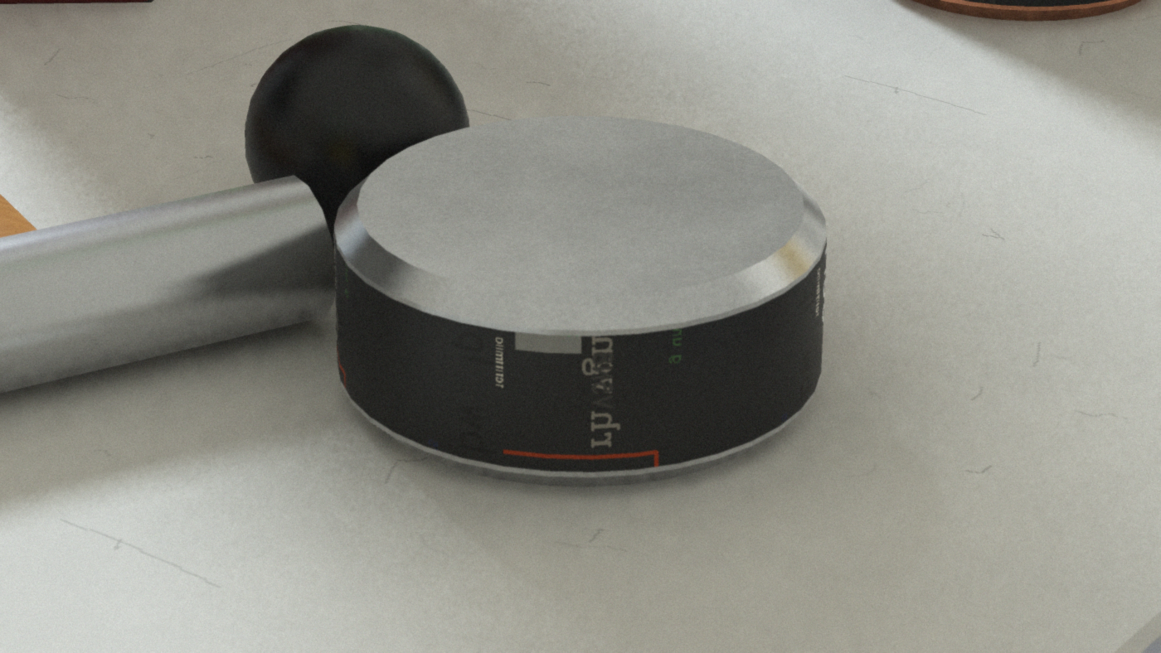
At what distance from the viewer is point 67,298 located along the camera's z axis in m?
0.582

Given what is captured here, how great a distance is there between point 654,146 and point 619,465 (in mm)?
73

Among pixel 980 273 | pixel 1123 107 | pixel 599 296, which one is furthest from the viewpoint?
pixel 1123 107

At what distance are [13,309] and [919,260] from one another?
175 mm

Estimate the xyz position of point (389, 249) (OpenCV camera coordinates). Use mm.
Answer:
(-32, -13, 565)

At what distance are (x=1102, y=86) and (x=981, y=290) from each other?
0.109 metres

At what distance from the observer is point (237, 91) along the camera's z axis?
28.32 inches

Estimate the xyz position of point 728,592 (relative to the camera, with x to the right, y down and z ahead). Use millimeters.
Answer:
(23, 42, 533)

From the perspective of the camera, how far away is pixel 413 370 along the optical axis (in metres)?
0.561

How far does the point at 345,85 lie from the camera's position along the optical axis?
622 mm

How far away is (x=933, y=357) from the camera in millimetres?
608

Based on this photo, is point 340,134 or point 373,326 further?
point 340,134

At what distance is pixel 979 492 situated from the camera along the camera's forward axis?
0.563m

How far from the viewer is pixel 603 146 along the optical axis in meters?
0.605

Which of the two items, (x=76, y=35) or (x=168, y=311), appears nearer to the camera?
(x=168, y=311)

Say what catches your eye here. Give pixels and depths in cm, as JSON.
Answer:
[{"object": "ball", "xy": [347, 109], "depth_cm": 62.1}]

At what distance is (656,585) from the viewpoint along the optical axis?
1.755 ft

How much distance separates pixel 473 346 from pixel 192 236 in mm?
69
